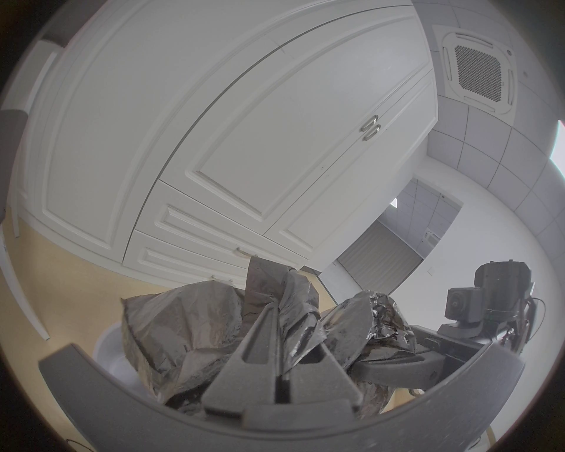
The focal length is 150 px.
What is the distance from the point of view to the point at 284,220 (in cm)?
59.2

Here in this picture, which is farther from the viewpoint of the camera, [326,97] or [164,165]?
[326,97]

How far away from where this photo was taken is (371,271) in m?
5.34

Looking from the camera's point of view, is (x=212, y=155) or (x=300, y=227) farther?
(x=300, y=227)

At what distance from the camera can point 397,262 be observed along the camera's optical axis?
4806 millimetres

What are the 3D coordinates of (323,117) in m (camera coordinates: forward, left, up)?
(0.390, -0.125, 0.328)

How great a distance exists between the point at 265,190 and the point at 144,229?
39.8cm

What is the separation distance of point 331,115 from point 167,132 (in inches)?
17.78

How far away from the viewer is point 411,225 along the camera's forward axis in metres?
3.79

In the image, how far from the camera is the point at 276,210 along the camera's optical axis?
21.35 inches

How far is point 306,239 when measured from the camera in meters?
0.73

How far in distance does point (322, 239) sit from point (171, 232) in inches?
27.04

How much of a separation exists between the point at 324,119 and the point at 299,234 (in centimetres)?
46.7

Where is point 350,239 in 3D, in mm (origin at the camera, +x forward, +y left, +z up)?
(2266, -1090, -216)

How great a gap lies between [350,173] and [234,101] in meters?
0.50

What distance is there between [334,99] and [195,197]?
19.70 inches

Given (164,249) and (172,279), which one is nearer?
(164,249)

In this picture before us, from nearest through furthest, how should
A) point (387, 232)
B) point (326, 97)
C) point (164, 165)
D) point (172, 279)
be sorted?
point (164, 165)
point (326, 97)
point (172, 279)
point (387, 232)

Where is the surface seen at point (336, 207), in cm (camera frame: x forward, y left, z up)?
(68.1, -25.6, 8.8)

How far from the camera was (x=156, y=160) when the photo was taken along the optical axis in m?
0.28

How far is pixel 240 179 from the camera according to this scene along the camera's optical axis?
0.41m

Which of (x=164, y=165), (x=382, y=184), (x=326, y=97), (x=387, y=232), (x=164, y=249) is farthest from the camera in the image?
(x=387, y=232)

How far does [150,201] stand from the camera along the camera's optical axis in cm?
32.7
